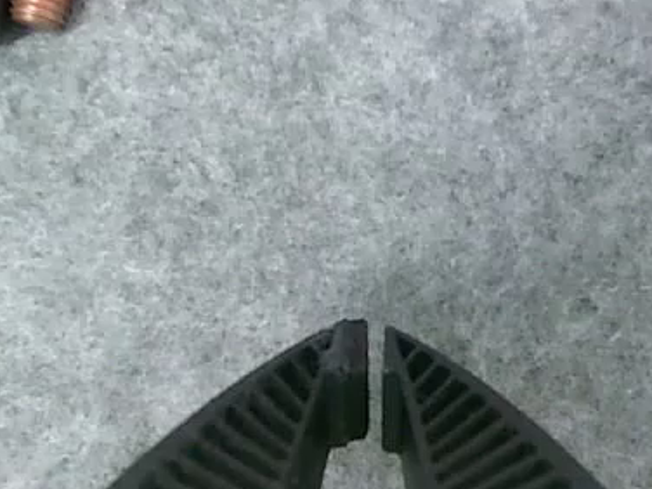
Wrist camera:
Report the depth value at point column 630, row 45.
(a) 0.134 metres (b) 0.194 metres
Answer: (a) 0.134 metres
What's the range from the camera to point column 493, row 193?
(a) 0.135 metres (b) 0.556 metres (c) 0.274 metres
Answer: (a) 0.135 metres
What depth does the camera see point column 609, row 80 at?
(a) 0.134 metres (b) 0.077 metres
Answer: (a) 0.134 metres
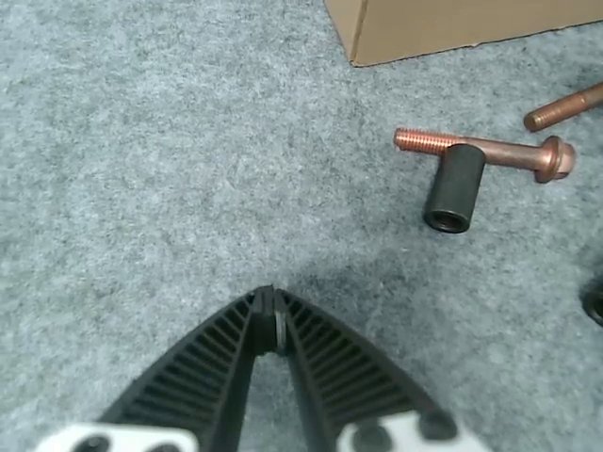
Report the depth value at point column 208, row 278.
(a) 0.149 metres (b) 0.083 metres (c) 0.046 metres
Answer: (a) 0.149 metres
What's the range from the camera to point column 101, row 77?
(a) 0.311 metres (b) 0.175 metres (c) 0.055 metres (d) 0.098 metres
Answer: (b) 0.175 metres
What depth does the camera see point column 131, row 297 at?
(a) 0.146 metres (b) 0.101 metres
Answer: (a) 0.146 metres
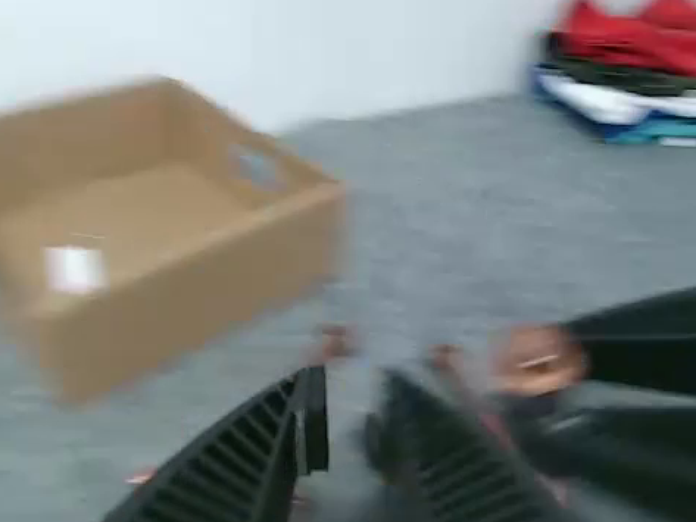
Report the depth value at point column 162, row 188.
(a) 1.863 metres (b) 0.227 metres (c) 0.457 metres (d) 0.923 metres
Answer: (c) 0.457 metres
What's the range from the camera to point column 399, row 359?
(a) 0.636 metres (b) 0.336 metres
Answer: (b) 0.336 metres
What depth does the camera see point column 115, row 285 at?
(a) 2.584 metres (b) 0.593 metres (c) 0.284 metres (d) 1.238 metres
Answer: (c) 0.284 metres
